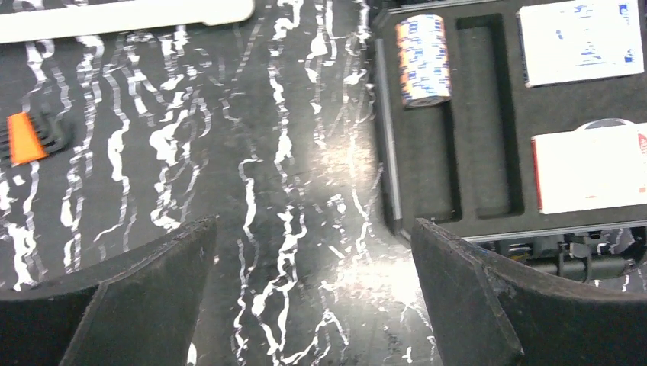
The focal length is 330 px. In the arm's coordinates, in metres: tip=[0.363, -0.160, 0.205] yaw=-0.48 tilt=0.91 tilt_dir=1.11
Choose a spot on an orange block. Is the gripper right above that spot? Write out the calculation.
Orange block: at (27, 137)
Where the gripper would land: (320, 209)
Gap right in the picture ≈ -0.305 m
Gap up in the picture ≈ 0.076 m
Picture right, in the arm's axes = (cos(yaw), sin(yaw)) = (cos(-0.48), sin(-0.48)) = (0.887, -0.462)
Picture up, in the arm's axes = (-sin(yaw), cos(yaw)) = (0.462, 0.887)
Move = gap right × picture right + gap up × picture up = -0.305 × (0.887, -0.462) + 0.076 × (0.462, 0.887) = (-0.235, 0.208) m
Target = tip + move = (0.363, -0.160) + (-0.235, 0.208) = (0.128, 0.048) m
Length of the move = √((-0.235)² + 0.208²) = 0.314 m
Lined up (within 0.02 m)? 0.314 ≥ 0.02, so no
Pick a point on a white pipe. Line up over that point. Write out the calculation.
White pipe: at (123, 19)
Where the gripper would land: (320, 209)
Gap right in the picture ≈ -0.200 m
Gap up in the picture ≈ 0.194 m
Picture right, in the arm's axes = (cos(yaw), sin(yaw)) = (cos(-0.48), sin(-0.48)) = (0.887, -0.462)
Picture up, in the arm's axes = (-sin(yaw), cos(yaw)) = (0.462, 0.887)
Move = gap right × picture right + gap up × picture up = -0.200 × (0.887, -0.462) + 0.194 × (0.462, 0.887) = (-0.088, 0.264) m
Target = tip + move = (0.363, -0.160) + (-0.088, 0.264) = (0.275, 0.104) m
Length of the move = √((-0.088)² + 0.264²) = 0.278 m
Lined up to begin with (within 0.02 m)? 0.278 ≥ 0.02, so no
